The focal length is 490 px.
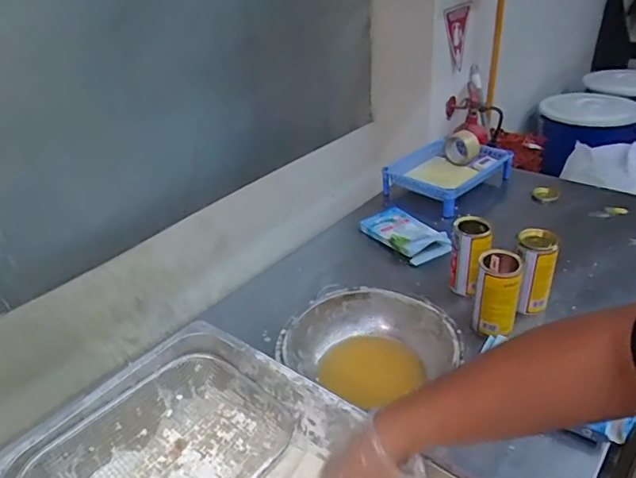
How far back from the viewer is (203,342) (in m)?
0.715

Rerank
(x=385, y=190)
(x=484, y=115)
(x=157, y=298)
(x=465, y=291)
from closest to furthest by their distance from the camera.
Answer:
(x=465, y=291)
(x=157, y=298)
(x=385, y=190)
(x=484, y=115)

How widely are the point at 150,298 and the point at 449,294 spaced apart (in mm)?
706

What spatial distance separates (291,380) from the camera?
2.072ft

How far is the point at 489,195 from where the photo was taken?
131.9cm

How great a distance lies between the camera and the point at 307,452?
65.9 cm

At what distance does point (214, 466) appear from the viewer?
64.1 cm

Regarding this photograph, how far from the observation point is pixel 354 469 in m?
0.477

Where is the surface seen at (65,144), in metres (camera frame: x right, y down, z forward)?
(-0.499, -0.187, 0.964)

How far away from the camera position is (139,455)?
65.5 cm

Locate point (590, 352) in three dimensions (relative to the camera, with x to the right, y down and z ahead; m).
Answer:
(0.214, 0.089, 0.383)

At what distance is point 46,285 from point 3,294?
0.259 feet

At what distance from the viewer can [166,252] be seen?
121.0 centimetres

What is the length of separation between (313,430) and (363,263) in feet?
1.597

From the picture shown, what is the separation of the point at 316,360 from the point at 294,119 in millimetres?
950

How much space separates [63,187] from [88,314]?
285 mm

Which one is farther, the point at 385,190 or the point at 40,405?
the point at 385,190

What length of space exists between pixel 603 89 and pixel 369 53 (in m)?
1.515

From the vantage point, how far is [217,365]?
2.357 ft

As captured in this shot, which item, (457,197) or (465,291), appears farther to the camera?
(457,197)

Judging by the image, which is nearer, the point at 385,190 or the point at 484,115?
the point at 385,190

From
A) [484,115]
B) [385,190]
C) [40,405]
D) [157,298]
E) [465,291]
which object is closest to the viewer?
[465,291]

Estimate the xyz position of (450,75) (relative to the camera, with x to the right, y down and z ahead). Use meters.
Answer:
(0.412, -0.508, 1.521)
